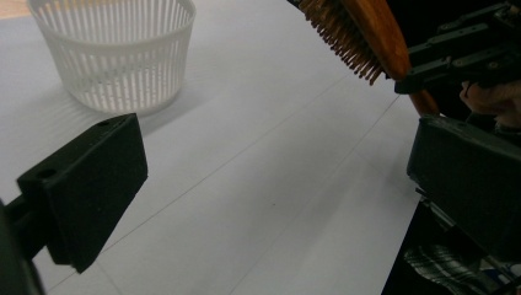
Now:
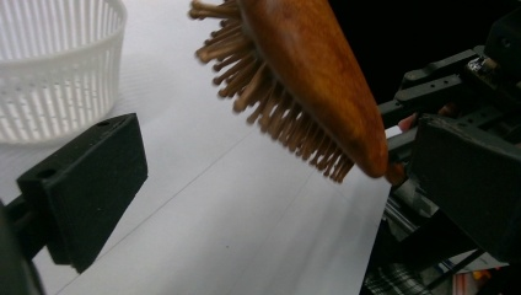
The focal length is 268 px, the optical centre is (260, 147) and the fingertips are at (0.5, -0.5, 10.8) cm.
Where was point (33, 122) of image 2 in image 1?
[114, 101]
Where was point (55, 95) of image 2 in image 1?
[131, 80]
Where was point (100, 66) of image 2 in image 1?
[170, 55]
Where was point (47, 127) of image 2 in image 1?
[122, 106]
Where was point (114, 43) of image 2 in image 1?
[183, 35]
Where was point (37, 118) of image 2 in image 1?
[117, 98]
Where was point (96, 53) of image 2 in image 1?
[166, 43]
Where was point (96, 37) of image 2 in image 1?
[168, 29]
